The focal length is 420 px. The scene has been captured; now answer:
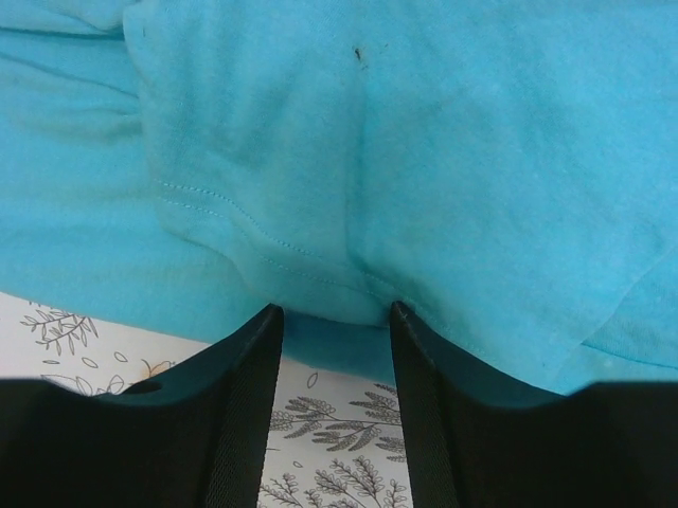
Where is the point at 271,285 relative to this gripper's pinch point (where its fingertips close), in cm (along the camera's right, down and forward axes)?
(-2.3, -1.0, 0.2)

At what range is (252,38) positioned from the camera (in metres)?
0.120

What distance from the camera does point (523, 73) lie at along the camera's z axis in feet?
0.407

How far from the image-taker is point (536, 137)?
0.431ft

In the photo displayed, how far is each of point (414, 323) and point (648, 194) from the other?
0.088m

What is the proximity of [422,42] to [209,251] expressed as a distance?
101 millimetres

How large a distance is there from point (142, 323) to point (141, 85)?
0.293 ft

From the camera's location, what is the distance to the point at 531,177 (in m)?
0.136

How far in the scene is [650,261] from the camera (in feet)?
0.457

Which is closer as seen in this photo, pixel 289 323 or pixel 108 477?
pixel 108 477

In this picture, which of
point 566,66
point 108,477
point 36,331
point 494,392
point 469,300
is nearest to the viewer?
point 108,477

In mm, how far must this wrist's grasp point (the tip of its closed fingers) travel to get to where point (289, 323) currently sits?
22

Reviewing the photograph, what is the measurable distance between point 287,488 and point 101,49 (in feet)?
0.619

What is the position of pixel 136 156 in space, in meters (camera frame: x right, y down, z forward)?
(-0.072, -0.036, 0.146)

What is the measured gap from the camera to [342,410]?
169mm

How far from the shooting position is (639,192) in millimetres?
133

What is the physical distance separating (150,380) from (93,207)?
0.338ft

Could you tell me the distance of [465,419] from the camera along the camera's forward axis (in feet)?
0.203

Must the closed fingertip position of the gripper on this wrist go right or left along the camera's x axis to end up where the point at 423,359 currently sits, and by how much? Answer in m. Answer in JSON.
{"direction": "right", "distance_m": 0.020}

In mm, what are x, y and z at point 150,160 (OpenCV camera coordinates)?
(-61, -32, 133)

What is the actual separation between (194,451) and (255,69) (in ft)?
0.342

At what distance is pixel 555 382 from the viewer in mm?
153

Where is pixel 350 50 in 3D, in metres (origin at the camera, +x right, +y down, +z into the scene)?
(0.003, -0.061, 0.122)

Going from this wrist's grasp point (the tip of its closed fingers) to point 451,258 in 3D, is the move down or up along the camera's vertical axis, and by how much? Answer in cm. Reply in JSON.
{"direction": "up", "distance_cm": 1.9}

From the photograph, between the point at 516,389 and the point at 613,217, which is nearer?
the point at 516,389

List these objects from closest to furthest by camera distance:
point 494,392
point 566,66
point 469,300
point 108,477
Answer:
point 108,477 → point 494,392 → point 566,66 → point 469,300

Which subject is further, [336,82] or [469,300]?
[469,300]
